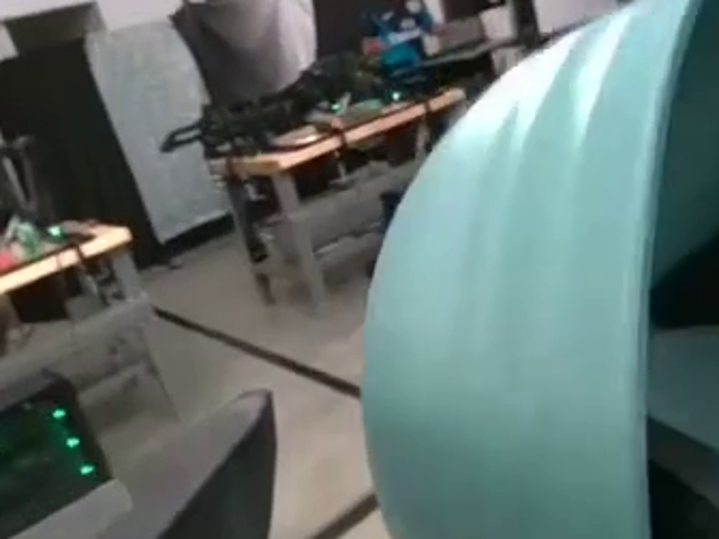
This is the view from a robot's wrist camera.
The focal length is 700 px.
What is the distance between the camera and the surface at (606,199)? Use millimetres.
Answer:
76
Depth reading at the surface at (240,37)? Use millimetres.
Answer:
3829
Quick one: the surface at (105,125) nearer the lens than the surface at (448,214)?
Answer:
no
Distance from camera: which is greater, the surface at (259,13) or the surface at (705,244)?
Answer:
surface at (259,13)
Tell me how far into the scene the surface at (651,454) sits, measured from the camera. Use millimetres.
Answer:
80
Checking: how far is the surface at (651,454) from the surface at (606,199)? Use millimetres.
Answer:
30
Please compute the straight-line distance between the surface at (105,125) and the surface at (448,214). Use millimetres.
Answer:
4661
